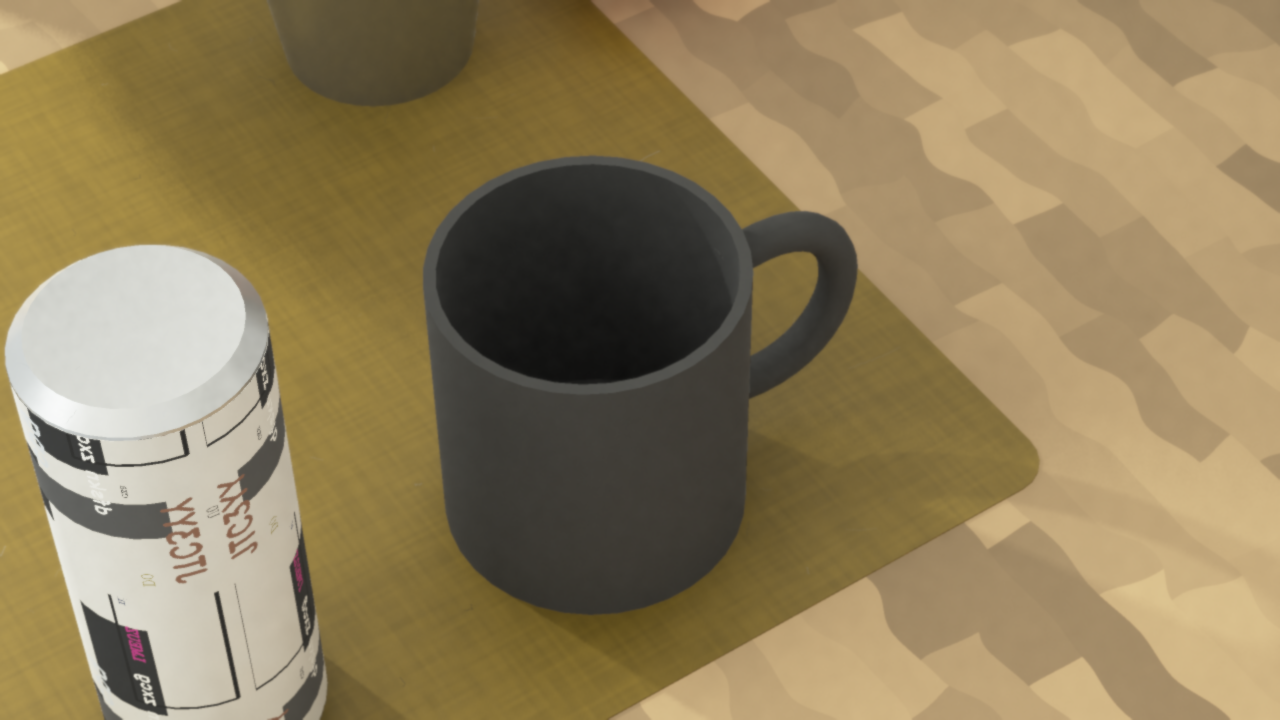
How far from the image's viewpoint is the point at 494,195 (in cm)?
63.5

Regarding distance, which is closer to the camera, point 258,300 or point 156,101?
point 258,300

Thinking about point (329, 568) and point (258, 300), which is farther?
point (329, 568)

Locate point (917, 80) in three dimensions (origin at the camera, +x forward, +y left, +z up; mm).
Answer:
(781, -82, 82)

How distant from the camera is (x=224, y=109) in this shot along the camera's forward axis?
0.77 meters

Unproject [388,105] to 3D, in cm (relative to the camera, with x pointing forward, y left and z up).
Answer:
(77.5, 7.4, 7.4)

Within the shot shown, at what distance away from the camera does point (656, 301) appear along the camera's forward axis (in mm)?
670

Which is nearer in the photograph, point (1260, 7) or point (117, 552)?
point (117, 552)

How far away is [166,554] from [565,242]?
0.15 m

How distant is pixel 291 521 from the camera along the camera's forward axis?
575 mm

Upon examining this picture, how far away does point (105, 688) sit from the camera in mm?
598

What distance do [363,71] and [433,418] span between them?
0.12 m

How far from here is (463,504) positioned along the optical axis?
64.5cm

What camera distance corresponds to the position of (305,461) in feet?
2.25

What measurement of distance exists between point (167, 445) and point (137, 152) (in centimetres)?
25.6

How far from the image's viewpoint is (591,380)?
2.287 feet

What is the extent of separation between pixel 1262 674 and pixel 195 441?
0.27m
